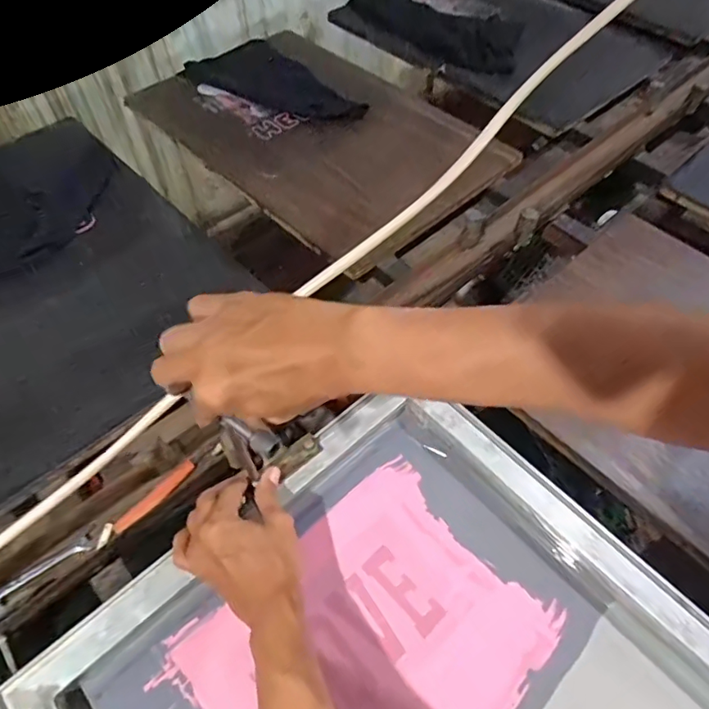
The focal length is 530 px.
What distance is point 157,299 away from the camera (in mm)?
712

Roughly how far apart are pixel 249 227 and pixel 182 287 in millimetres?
130

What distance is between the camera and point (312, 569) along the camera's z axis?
0.495 metres

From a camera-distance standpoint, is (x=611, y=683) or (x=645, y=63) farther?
(x=645, y=63)

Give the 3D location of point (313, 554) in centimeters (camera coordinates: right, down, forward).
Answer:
(-3.9, 19.0, 50.4)

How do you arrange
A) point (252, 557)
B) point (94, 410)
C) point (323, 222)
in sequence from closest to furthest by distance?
point (252, 557) → point (94, 410) → point (323, 222)

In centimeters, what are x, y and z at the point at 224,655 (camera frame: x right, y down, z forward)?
(-11.1, 25.8, 45.4)

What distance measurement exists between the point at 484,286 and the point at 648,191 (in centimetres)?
33.7

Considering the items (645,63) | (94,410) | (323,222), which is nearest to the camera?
(94,410)

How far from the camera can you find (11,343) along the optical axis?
2.180ft

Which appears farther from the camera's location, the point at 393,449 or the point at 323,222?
the point at 323,222

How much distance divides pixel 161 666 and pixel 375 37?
1176mm

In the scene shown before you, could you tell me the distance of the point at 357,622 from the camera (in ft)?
1.534

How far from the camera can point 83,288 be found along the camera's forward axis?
0.722 metres

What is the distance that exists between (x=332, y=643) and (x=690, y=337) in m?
0.372

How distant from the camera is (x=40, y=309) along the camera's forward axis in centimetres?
69.8

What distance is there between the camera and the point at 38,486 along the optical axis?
555 millimetres

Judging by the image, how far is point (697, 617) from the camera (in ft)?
1.492

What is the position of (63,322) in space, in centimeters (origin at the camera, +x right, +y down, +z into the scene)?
(-38.0, -4.2, 69.2)

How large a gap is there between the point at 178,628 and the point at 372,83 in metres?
0.915

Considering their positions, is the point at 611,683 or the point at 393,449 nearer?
the point at 611,683

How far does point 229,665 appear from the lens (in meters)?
0.450

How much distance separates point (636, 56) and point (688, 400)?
1.228 metres
